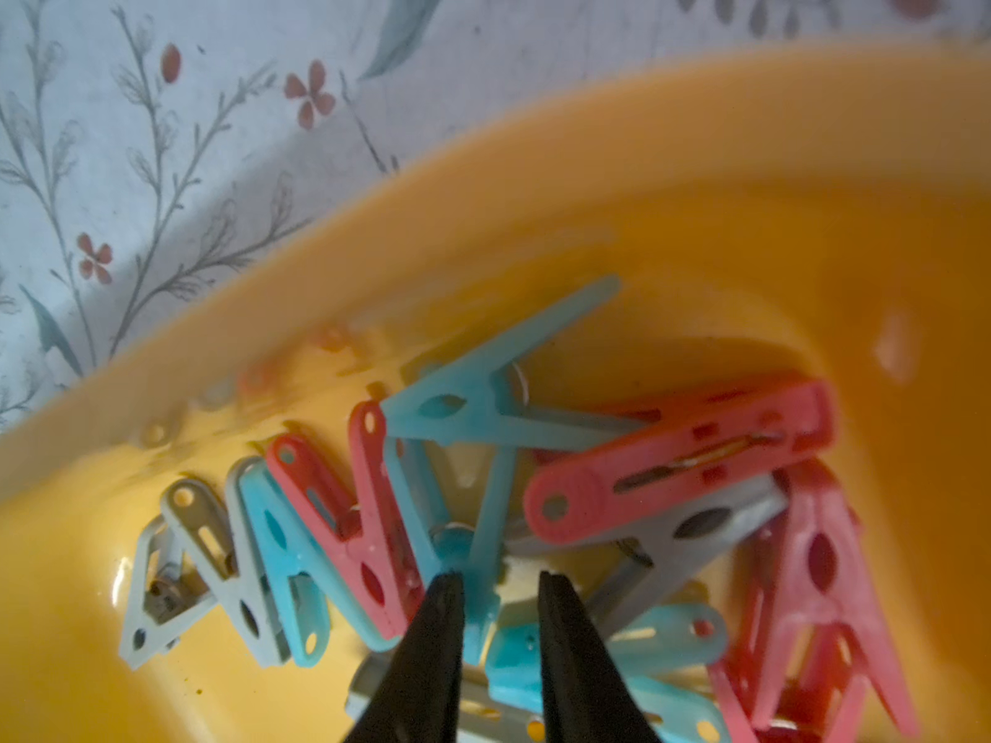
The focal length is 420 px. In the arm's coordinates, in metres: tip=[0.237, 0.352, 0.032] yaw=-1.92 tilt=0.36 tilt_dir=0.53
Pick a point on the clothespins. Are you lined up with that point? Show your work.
Clothespins: pixel (489, 508)
Where the gripper would land: (513, 572)
Error right in the image ≈ -0.004 m
Error up in the image ≈ 0.019 m
Image right, in the arm's axes = (cos(yaw), sin(yaw)) = (cos(-1.92), sin(-1.92)) = (-0.342, -0.940)
Image up, in the arm's axes = (-sin(yaw), cos(yaw)) = (0.940, -0.342)
Move = error right × image right + error up × image up = -0.004 × (-0.342, -0.940) + 0.019 × (0.940, -0.342) = (0.019, -0.003) m
New position = tip + move = (0.237, 0.352) + (0.019, -0.003) = (0.256, 0.349) m
Length of the move = √(0.019² + (-0.003)²) = 0.019 m
Lined up (within 0.02 m)? 0.019 < 0.02, so yes
